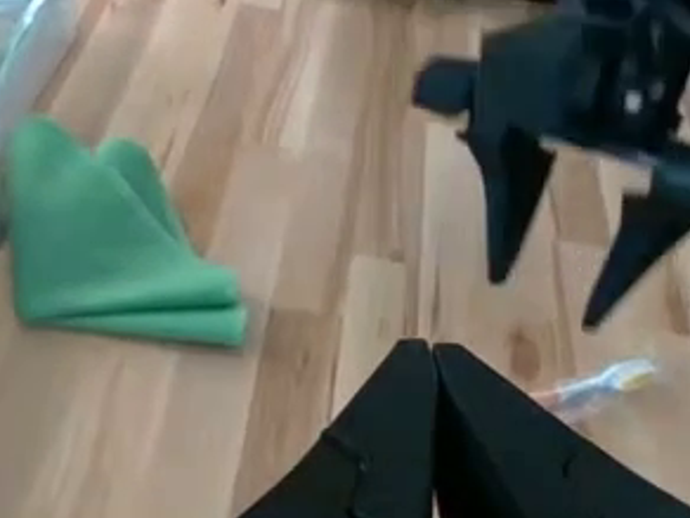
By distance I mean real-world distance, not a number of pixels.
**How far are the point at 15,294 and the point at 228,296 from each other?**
0.119 metres

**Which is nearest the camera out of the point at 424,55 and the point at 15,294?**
the point at 15,294

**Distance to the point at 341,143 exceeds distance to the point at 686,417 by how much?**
0.114 metres

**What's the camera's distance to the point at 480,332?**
0.469 metres

